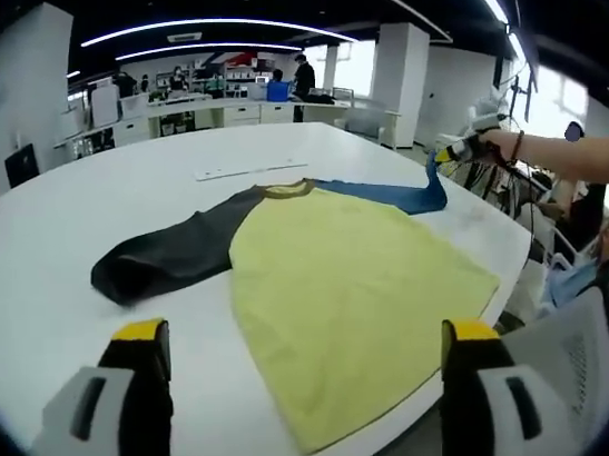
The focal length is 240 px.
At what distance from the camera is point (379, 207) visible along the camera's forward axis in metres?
0.443

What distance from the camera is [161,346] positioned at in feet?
0.242

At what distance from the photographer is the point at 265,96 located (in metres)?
2.441

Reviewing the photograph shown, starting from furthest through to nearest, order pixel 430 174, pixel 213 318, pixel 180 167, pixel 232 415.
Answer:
pixel 180 167 > pixel 430 174 > pixel 213 318 > pixel 232 415

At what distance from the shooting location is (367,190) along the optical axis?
0.509 metres

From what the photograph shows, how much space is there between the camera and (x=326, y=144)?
825 mm

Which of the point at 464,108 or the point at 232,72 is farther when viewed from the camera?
the point at 232,72

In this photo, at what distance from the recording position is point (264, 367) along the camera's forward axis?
0.626 feet

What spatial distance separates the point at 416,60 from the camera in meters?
3.158

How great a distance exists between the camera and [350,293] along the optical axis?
27.3cm

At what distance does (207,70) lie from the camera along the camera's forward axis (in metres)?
4.573

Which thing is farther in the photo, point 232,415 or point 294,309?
point 294,309

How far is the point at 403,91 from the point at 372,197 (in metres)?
4.153

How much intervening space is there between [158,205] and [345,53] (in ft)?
20.347

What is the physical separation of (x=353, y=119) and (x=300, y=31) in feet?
13.913

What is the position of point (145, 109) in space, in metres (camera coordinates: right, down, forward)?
(-1.545, -1.148, 1.674)

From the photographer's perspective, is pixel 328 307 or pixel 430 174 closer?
pixel 328 307

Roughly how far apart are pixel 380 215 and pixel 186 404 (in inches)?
16.26

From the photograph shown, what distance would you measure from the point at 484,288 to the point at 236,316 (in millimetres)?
359

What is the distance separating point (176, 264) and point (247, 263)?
0.323ft

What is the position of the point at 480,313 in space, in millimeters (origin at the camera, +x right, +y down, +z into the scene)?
(245, 119, 243)

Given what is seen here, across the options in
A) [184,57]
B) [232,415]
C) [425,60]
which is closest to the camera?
[232,415]

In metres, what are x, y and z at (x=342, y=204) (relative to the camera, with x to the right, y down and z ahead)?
(0.073, -0.046, 0.445)
